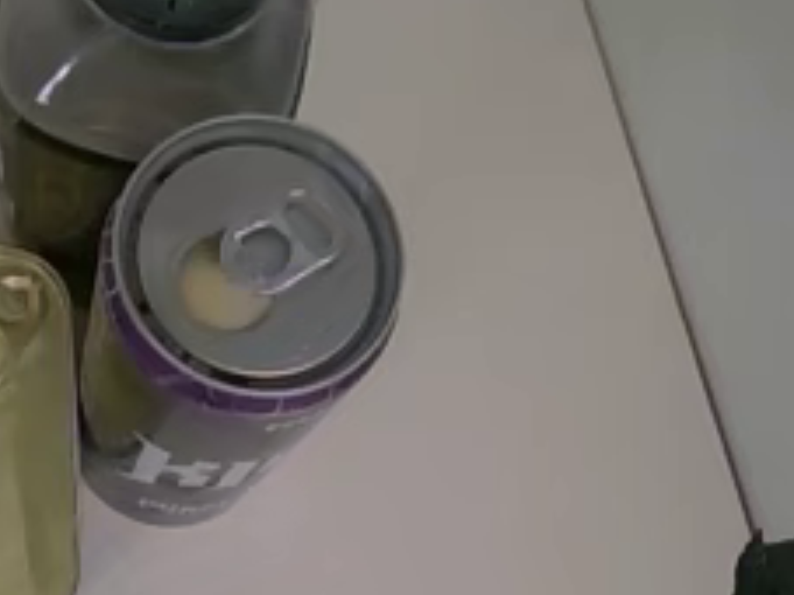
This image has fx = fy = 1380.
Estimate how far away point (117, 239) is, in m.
0.248
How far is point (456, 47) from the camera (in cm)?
44.3
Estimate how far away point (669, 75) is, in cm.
42.8
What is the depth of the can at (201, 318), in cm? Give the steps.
True span ≈ 5.3 cm
Endpoints: (98, 303), (382, 346)
Apparent span = √((382 - 98)² + (346 - 303)²) = 287 px
Depth = focal length × true span / apparent span = 1380 × 5.3 / 287 = 25.5 cm
